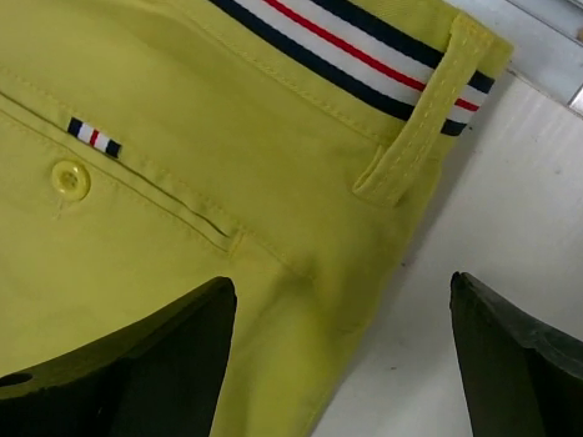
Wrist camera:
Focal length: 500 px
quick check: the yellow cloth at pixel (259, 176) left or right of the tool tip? left
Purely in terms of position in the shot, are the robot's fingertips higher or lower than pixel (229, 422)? higher
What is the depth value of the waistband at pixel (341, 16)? 122 millimetres
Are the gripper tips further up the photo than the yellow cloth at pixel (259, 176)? no
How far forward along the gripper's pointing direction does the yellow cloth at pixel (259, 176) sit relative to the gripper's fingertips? 35 millimetres
